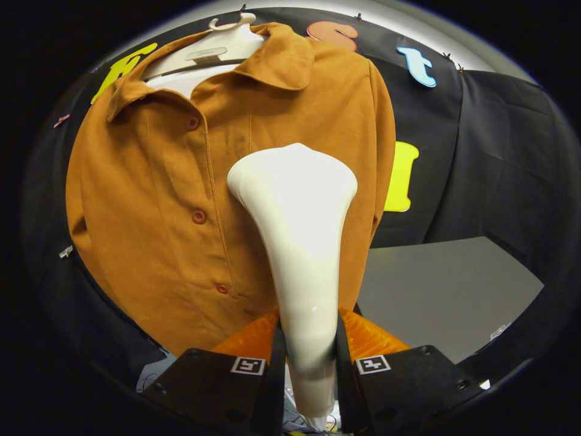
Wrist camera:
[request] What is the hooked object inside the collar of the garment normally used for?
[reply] Hanging up clothes
[request] Could you estimate how far the brown shirt seen at 161,200 is from the camera?
[reply] About 16.1 centimetres
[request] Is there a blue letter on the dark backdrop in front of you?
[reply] Yes, there is.
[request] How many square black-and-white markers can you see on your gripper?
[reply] Two markers
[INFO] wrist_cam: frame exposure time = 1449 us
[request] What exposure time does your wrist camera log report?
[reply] The log reports an exposure time of 1449 us.
